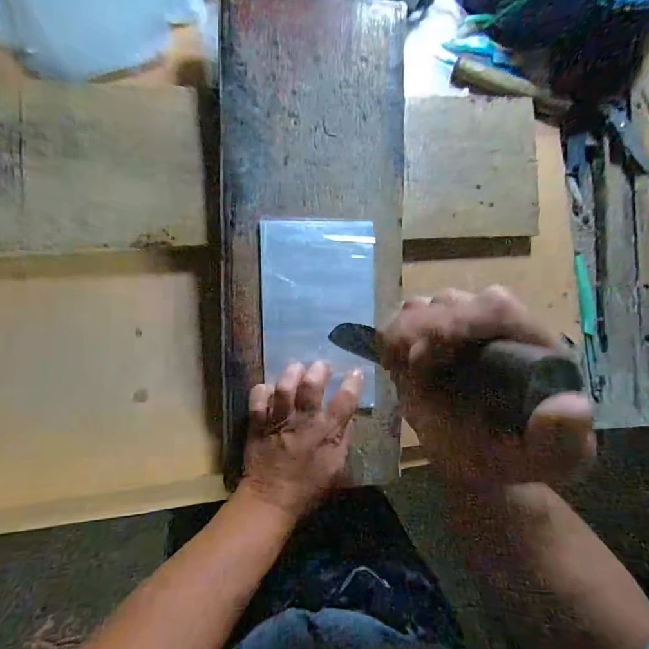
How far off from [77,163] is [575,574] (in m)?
0.528

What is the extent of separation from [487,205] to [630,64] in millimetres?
249

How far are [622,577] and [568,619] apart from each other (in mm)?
47

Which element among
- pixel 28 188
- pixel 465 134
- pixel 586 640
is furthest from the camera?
pixel 465 134

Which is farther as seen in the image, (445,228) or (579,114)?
(579,114)

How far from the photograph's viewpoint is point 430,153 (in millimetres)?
433

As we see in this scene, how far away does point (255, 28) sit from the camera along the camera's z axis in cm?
36.2

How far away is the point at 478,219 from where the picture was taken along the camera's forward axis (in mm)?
440

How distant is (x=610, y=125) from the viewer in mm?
481

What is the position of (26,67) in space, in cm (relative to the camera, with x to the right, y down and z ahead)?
(-29.3, -25.2, 38.3)

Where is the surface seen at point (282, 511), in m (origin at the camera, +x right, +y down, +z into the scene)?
(-0.035, 0.159, 0.331)

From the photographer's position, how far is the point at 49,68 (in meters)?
0.389

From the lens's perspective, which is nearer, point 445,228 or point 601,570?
point 601,570

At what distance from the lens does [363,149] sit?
1.248 ft

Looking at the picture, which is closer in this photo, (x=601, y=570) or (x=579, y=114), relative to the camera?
(x=601, y=570)

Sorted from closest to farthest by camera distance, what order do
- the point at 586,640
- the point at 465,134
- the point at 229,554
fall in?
the point at 586,640 → the point at 229,554 → the point at 465,134

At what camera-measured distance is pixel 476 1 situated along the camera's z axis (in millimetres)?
452

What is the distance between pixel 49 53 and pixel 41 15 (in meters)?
0.044

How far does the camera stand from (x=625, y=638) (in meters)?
0.239

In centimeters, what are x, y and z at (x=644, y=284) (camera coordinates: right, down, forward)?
(39.7, -4.9, 48.4)

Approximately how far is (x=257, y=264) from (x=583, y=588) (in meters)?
0.352

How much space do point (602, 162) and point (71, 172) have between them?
1.997 feet

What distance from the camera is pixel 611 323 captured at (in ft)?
1.637
